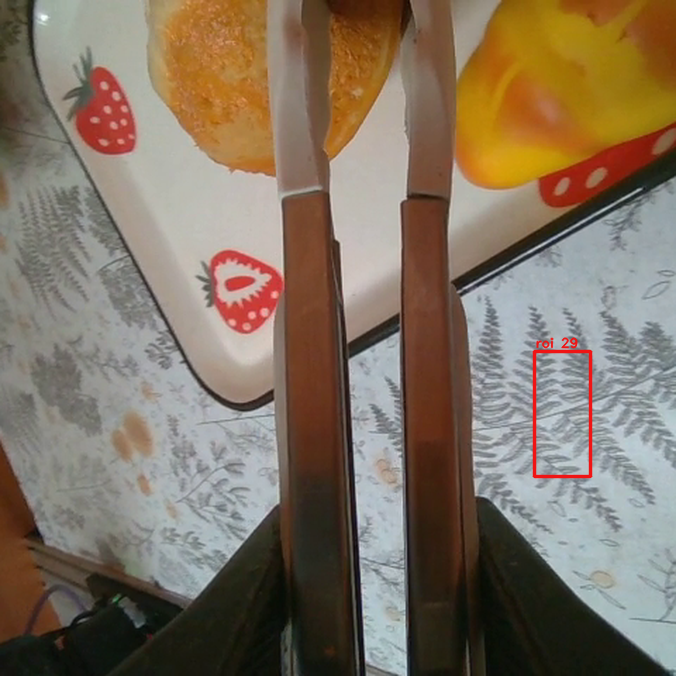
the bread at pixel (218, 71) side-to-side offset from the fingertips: left: 38 mm
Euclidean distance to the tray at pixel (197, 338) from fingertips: 249 mm
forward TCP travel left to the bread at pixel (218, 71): 72 mm
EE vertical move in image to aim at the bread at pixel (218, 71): up
